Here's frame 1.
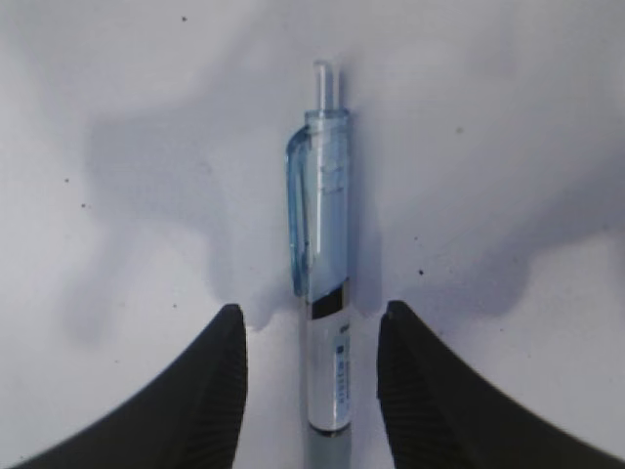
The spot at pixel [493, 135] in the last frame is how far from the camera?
11.9 cm
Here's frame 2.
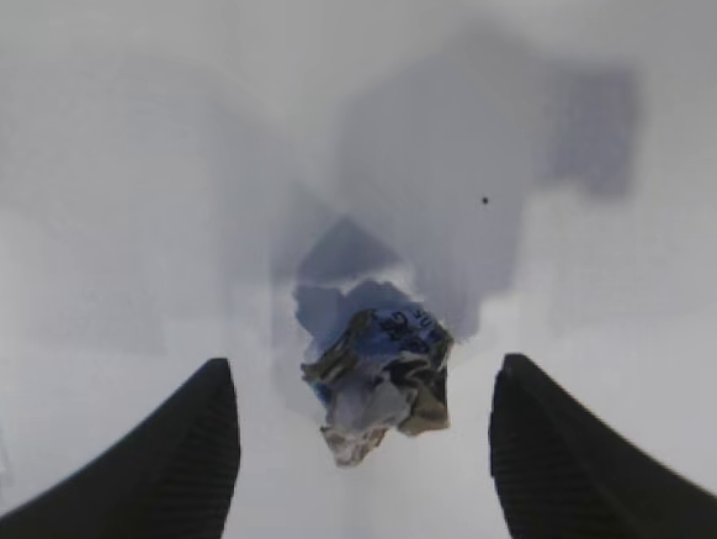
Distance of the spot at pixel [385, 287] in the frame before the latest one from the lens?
12.9 cm
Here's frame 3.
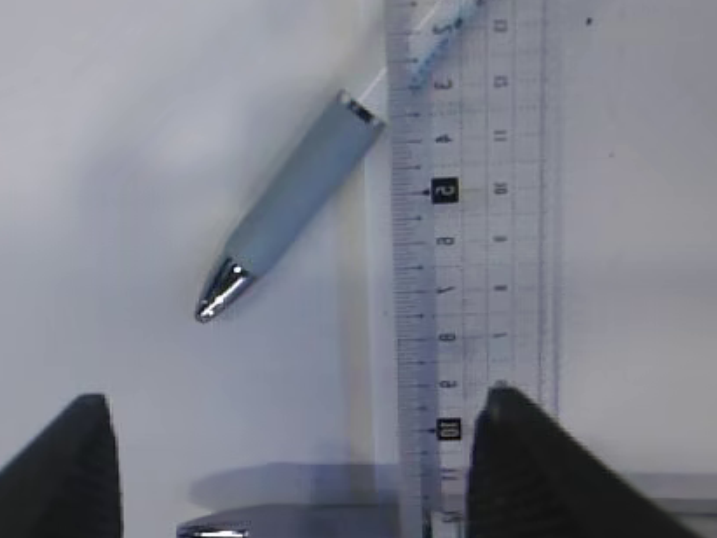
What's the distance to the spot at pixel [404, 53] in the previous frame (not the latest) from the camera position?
11.9 cm
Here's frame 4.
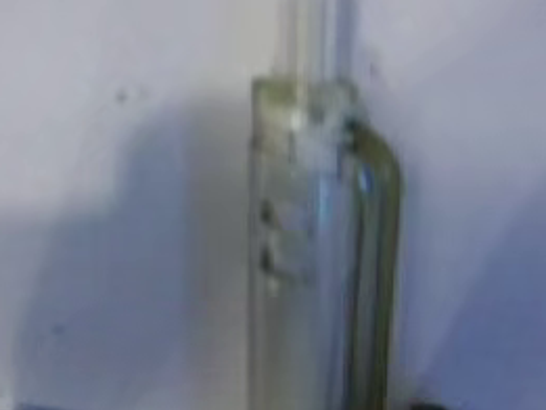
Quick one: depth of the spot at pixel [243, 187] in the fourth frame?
11.4 cm
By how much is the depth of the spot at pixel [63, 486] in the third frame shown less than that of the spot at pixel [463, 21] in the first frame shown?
2.2 cm
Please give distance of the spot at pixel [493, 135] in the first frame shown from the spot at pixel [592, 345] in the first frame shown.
6.3 cm
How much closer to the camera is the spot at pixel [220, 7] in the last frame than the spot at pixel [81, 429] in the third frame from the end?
3.9 cm
